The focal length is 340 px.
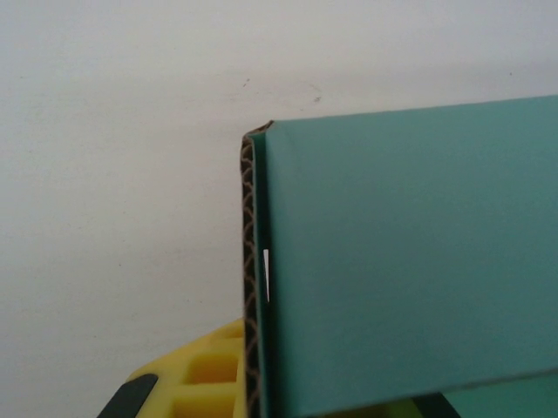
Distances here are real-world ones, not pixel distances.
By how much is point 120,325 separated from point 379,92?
0.16 meters

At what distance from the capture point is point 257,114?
0.555ft

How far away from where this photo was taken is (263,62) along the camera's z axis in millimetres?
184

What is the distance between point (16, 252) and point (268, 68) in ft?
0.47

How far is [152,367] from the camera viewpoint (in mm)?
66

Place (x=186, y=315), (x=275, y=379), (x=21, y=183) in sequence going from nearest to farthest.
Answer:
(x=275, y=379) < (x=186, y=315) < (x=21, y=183)

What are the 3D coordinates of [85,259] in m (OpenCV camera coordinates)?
(-0.076, 0.020, 0.135)

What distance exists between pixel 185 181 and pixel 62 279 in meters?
0.06

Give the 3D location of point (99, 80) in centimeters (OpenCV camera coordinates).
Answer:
(-9.1, -6.6, 17.5)

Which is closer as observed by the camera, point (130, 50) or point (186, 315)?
point (186, 315)

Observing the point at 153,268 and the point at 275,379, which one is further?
the point at 153,268

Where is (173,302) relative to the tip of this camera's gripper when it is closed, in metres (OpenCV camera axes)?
(-0.041, 0.001, 0.036)

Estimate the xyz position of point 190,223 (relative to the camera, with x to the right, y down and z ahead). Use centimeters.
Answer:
(-3.6, 0.6, 14.3)

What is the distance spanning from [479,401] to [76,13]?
0.882 ft

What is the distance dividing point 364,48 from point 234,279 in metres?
0.15

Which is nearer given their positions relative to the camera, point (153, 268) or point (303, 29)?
point (153, 268)

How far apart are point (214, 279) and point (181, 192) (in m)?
0.04

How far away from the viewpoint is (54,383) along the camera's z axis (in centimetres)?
11.6

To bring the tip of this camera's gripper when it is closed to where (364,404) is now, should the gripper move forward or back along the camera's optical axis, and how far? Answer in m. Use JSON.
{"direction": "back", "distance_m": 0.035}

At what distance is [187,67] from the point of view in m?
0.18

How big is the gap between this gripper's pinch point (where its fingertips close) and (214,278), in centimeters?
4.9

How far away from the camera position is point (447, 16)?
8.10 inches

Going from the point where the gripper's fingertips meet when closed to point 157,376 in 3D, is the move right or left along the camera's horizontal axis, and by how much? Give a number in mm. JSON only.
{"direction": "left", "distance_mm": 24}

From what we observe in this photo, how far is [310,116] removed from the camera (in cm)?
16.9

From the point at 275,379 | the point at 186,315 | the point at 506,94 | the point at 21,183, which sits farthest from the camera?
the point at 506,94

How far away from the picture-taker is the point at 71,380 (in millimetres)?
117

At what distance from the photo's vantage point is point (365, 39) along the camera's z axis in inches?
7.66
